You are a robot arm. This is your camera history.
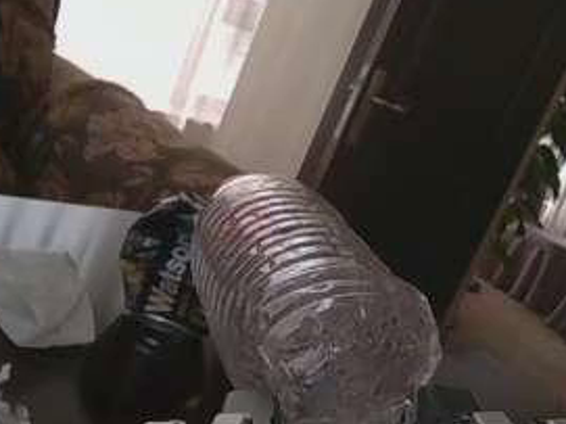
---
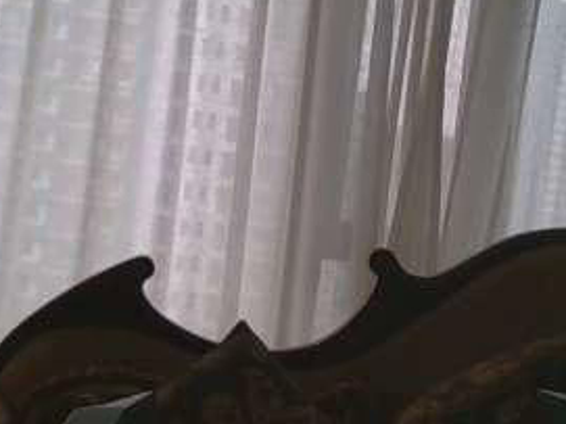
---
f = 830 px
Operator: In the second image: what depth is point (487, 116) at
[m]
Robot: roughly 2.56 m
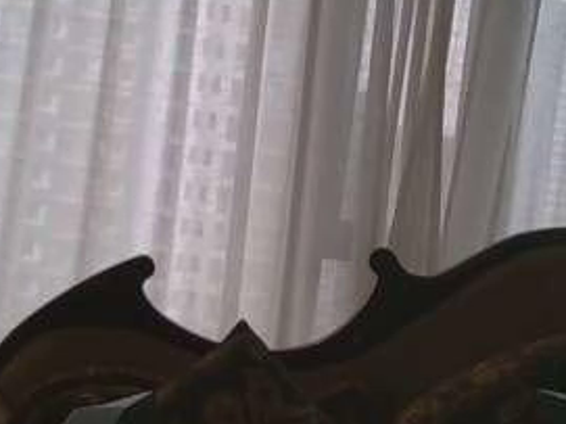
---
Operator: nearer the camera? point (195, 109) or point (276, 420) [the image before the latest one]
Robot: point (276, 420)
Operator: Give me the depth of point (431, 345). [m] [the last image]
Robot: roughly 1.85 m
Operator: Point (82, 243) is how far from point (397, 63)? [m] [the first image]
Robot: roughly 1.80 m
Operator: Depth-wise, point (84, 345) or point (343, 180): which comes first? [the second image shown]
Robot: point (84, 345)
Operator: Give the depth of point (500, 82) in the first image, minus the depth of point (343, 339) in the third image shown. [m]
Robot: 0.75 m
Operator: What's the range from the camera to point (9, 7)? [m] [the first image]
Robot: roughly 1.68 m
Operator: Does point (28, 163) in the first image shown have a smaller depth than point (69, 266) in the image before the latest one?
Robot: yes
